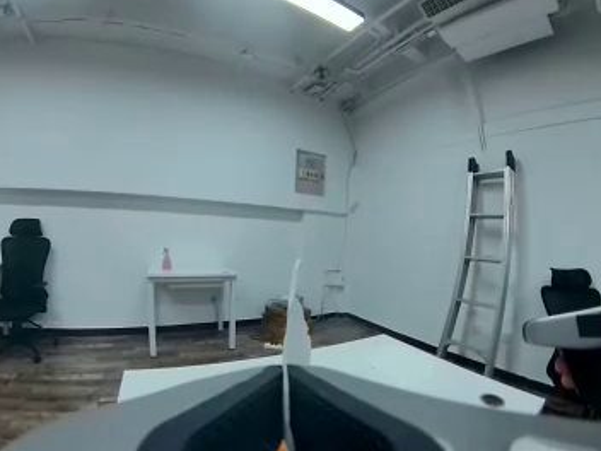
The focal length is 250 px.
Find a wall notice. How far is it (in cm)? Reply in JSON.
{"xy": [308, 173], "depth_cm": 284.1}
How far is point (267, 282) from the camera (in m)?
2.768
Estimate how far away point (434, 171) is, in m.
2.119
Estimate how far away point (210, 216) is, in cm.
245.4
